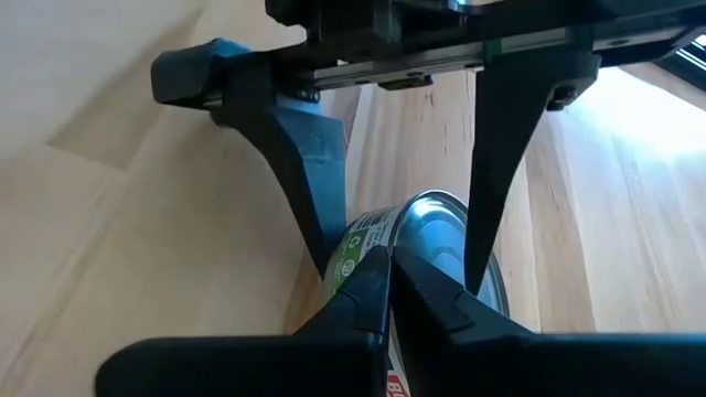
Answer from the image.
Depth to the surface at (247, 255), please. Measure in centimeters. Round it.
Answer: 16 centimeters.
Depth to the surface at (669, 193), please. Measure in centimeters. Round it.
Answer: 32 centimeters.
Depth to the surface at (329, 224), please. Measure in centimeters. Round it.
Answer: 14 centimeters.
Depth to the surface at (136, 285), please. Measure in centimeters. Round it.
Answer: 14 centimeters.
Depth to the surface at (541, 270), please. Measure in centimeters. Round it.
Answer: 22 centimeters.
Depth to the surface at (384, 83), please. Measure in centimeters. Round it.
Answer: 14 centimeters.
